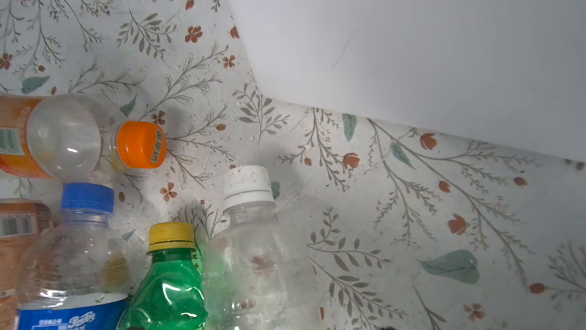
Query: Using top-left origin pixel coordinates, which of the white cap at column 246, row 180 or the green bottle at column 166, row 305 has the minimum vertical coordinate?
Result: the white cap
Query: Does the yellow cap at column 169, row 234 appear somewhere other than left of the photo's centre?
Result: no
